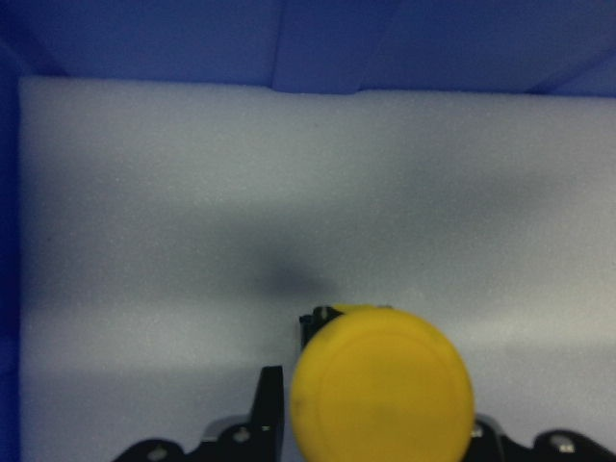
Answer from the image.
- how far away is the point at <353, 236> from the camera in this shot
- around 19.4 cm
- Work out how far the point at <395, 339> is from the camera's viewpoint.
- around 11.2 cm
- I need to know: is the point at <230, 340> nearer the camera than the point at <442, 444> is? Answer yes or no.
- no
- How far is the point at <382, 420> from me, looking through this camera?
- around 10.8 cm
